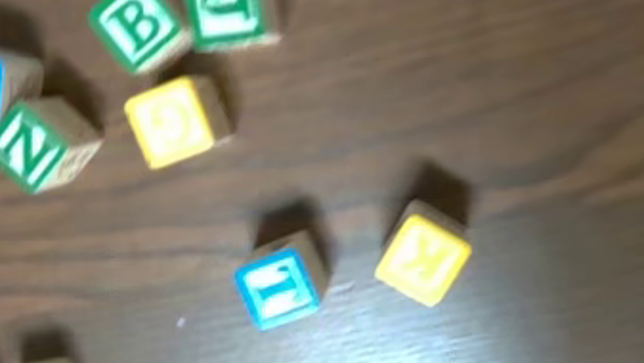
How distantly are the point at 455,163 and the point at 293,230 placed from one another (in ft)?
0.27

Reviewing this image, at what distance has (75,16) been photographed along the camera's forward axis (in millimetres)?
297

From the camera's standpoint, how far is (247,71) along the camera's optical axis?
0.29m

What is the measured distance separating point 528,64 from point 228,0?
12.9 centimetres

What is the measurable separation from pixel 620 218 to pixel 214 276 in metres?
0.19

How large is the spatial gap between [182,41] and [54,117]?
70 millimetres

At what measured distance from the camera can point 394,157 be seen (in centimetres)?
28.4

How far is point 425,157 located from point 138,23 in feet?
0.44

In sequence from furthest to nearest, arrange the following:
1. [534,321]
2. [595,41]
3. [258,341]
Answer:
1. [258,341]
2. [534,321]
3. [595,41]

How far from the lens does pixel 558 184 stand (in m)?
0.27

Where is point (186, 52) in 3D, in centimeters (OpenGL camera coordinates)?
(-6.0, 5.8, -29.0)

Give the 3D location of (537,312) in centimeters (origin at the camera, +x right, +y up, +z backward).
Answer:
(10.3, -6.2, -28.5)

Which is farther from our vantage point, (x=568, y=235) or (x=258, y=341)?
(x=258, y=341)

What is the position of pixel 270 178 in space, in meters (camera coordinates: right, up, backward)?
(-0.023, 0.001, -0.296)

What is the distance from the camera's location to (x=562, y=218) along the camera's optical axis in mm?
276

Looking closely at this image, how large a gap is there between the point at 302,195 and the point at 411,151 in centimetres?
5.5

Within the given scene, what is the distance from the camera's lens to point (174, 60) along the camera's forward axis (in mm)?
288

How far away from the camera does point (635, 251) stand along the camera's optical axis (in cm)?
27.3

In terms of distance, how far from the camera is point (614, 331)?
0.921 feet

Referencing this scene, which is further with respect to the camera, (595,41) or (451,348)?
(451,348)

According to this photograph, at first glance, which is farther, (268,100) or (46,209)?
(46,209)

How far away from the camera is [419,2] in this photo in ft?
0.89

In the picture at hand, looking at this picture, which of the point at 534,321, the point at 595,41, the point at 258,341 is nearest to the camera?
the point at 595,41
